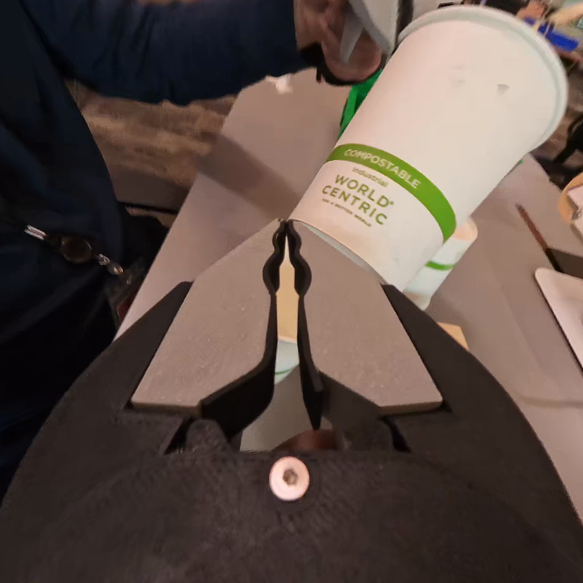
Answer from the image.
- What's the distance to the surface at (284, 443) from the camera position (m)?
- 0.273 meters
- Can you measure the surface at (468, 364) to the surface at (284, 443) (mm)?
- 226 millimeters
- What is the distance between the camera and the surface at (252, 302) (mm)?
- 90 millimeters
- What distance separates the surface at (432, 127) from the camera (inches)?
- 4.7 inches
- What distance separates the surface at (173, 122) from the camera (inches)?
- 71.6 inches
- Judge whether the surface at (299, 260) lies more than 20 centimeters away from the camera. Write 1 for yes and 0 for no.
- 0
